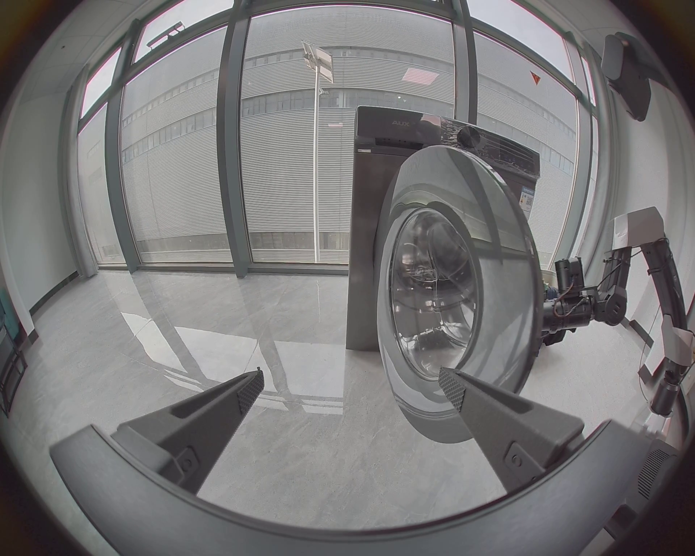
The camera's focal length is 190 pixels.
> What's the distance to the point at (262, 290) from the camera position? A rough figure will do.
about 45 inches
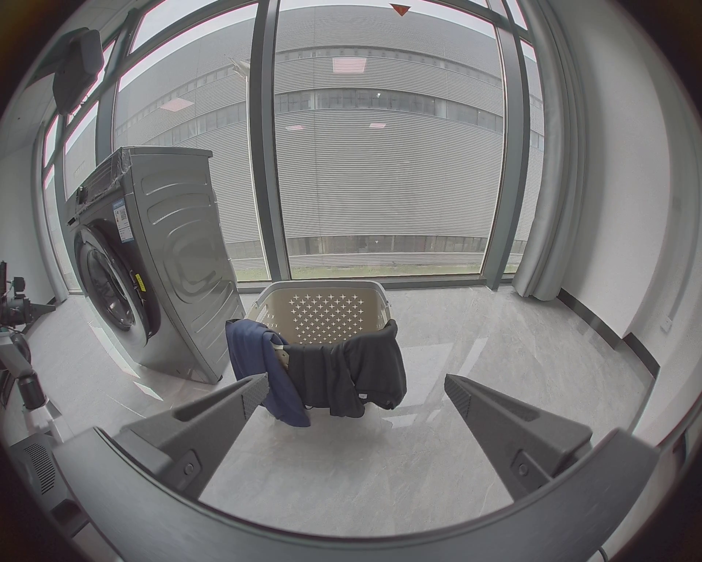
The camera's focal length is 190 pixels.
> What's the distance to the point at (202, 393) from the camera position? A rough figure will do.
about 22 inches
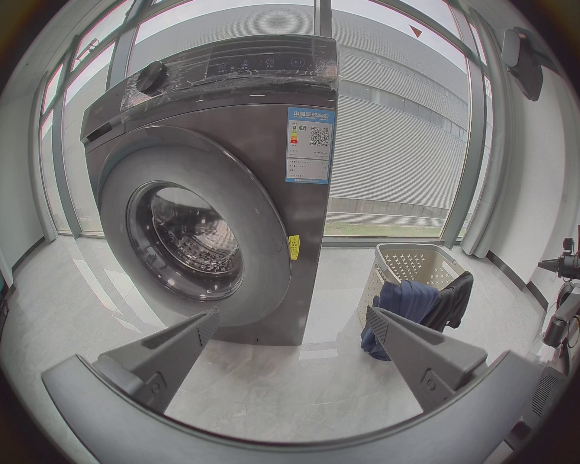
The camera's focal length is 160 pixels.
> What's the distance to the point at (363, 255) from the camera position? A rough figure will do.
about 43 inches
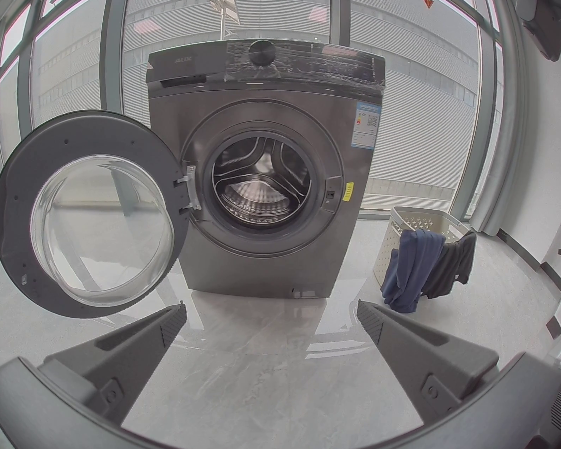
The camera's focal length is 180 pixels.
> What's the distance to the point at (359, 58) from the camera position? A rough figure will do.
about 12 inches
